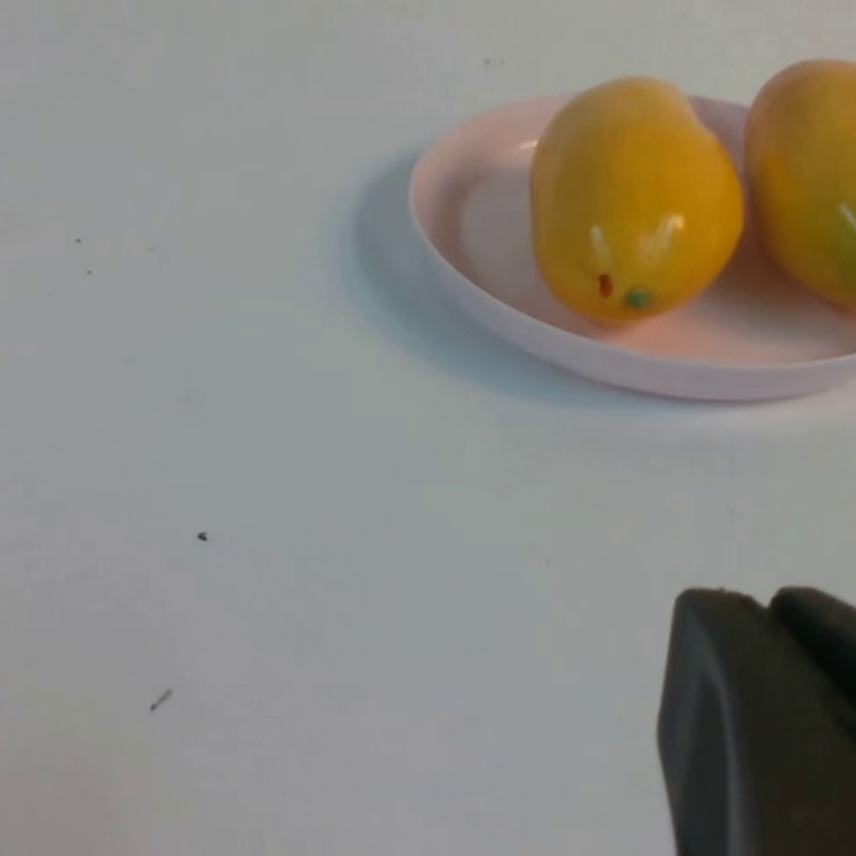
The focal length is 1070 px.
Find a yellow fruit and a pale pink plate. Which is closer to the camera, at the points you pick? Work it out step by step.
Yellow fruit: pixel (633, 186), depth: about 31.5 cm
Pale pink plate: pixel (757, 337), depth: about 34.9 cm
Compare the depths: 31.5 < 34.9
Closer: yellow fruit
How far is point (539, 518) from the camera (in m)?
0.289
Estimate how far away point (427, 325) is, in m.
0.354
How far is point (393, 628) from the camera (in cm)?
26.1
